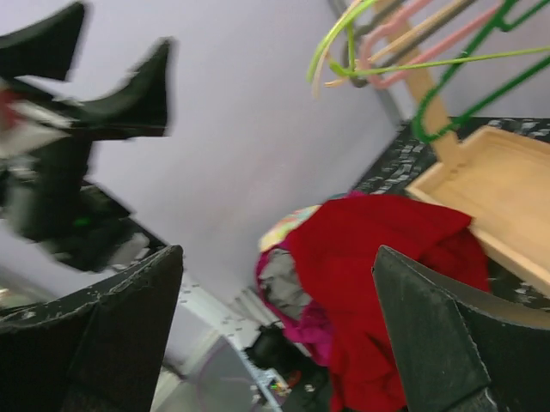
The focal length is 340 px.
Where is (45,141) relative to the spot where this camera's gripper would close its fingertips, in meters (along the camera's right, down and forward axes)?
(-0.181, -0.073, 0.111)

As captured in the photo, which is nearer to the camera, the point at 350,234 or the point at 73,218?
the point at 73,218

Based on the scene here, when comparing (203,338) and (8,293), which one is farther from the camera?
(203,338)

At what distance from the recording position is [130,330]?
0.324 feet

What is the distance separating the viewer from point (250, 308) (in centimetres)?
93.2

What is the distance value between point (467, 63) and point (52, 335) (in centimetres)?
94.4

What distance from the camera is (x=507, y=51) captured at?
69.8cm

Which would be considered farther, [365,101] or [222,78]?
[365,101]

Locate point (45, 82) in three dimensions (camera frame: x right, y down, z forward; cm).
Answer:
(-45.9, -25.0, 65.4)

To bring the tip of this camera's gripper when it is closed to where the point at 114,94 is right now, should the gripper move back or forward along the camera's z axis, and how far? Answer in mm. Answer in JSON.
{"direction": "forward", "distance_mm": 117}

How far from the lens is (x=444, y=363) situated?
8.5 cm

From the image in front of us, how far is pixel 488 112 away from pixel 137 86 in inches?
35.05

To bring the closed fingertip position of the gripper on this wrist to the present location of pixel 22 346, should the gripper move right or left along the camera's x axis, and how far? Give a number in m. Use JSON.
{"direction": "left", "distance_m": 0.043}

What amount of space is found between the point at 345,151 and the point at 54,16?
87.2 cm

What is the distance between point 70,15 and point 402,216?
544 millimetres

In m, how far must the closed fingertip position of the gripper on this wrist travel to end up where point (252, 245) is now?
0.845

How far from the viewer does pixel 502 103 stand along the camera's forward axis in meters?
0.809

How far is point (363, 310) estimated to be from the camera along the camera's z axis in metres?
0.491

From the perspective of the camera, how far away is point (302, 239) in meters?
0.580

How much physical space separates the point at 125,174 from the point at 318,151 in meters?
0.539

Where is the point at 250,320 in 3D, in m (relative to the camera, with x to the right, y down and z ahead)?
(-0.054, 0.212, 0.644)

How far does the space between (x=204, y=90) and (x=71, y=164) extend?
58.2 cm

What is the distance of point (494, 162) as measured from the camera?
74.8 cm

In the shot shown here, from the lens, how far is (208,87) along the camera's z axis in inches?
31.86

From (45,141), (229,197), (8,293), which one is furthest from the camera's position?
(229,197)

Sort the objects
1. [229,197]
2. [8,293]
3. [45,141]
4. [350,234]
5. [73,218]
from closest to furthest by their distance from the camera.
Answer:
[45,141] → [73,218] → [350,234] → [8,293] → [229,197]

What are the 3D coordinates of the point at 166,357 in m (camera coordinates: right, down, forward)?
(-0.308, 0.407, 0.919)
